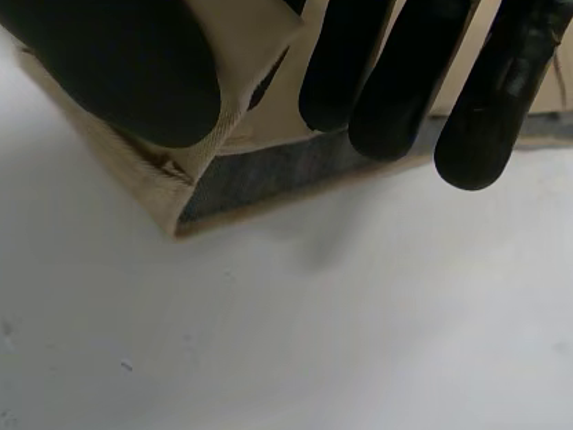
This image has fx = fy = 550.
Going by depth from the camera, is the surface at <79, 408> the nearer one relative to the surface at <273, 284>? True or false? True.
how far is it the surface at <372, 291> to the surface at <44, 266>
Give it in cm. 10.0 centimeters.
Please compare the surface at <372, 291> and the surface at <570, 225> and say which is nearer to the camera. The surface at <372, 291>.
